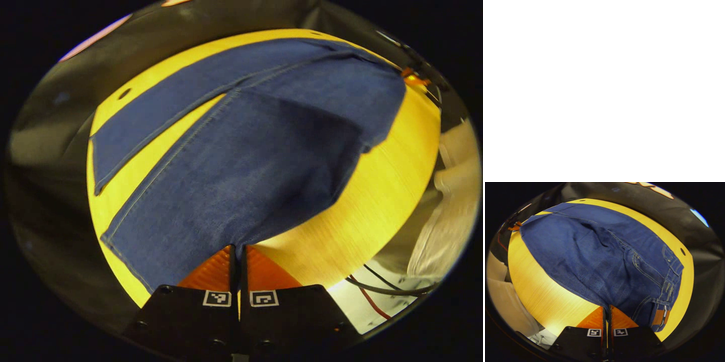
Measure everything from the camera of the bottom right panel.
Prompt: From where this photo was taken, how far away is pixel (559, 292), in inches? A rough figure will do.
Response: 6 in.

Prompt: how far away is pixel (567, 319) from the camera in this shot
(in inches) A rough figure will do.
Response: 5 in.

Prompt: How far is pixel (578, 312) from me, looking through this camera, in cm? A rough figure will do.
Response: 15 cm.

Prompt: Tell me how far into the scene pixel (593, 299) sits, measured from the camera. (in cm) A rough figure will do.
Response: 15 cm.

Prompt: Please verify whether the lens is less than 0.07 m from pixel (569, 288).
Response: No.

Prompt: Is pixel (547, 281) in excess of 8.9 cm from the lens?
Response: Yes.

